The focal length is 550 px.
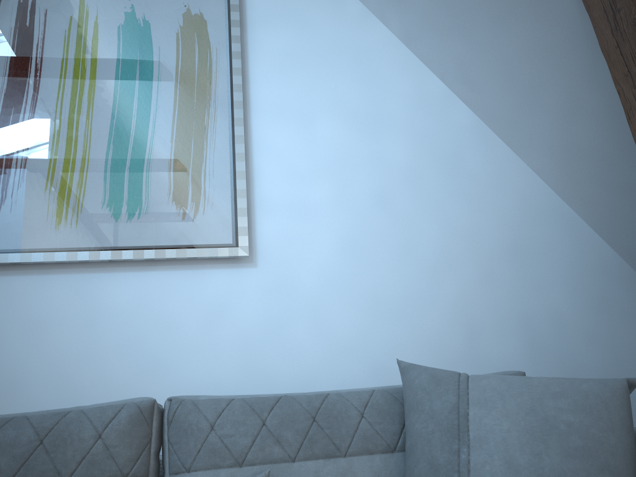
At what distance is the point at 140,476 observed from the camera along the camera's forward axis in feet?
3.91

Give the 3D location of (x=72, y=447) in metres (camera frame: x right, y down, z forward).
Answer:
(-0.52, 0.45, 1.17)

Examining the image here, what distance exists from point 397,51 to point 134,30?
1.07 meters

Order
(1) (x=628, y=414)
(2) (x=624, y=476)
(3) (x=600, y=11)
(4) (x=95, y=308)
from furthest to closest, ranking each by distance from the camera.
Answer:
(4) (x=95, y=308) → (3) (x=600, y=11) → (1) (x=628, y=414) → (2) (x=624, y=476)

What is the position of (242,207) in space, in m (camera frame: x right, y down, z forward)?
(-0.28, -0.11, 2.02)

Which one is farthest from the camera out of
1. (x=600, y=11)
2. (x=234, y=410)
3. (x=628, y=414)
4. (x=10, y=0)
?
(x=10, y=0)

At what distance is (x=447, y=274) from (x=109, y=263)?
124 centimetres

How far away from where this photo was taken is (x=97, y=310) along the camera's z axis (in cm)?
187

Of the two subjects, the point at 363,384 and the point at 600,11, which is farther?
the point at 363,384

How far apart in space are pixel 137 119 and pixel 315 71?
74cm

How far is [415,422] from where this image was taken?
1.19 m

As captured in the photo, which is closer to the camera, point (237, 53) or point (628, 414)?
point (628, 414)

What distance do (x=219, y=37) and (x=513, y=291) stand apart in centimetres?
153

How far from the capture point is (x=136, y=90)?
2.07 m

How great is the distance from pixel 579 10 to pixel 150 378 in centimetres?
180

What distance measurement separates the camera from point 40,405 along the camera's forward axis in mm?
1768

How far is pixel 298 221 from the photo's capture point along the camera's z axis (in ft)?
6.82

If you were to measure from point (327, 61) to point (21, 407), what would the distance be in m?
1.69

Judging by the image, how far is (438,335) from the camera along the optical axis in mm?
2056

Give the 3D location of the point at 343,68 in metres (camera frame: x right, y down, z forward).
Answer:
(0.11, -0.71, 2.29)

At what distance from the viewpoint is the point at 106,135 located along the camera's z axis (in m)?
2.00

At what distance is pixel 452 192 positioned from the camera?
7.29 ft

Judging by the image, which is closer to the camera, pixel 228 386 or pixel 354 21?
pixel 228 386
